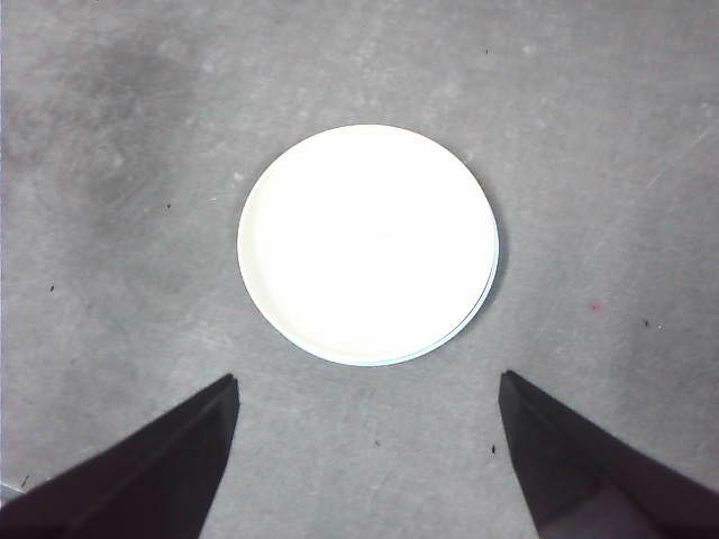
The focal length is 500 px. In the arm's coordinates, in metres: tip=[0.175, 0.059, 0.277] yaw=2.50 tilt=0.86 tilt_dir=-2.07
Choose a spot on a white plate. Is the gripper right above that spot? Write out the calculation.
White plate: pixel (367, 241)
Going straight down, the gripper lands at: (430, 482)
Error right in the image: about -0.041 m
Error up in the image: about 0.187 m
Image right, in the arm's axes = (cos(yaw), sin(yaw)) = (cos(2.50), sin(2.50)) = (-0.801, 0.598)
Image up, in the arm's axes = (-sin(yaw), cos(yaw)) = (-0.598, -0.801)
Move = error right * image right + error up * image up = -0.041 * (-0.801, 0.598) + 0.187 * (-0.598, -0.801) = (-0.079, -0.174) m
New position = tip + move = (0.175, 0.059) + (-0.079, -0.174) = (0.096, -0.115) m
Distance to move = sqrt((-0.079)^2 + (-0.174)^2) = 0.191 m
Lined up (within 0.02 m)? 0.191 >= 0.02, so no
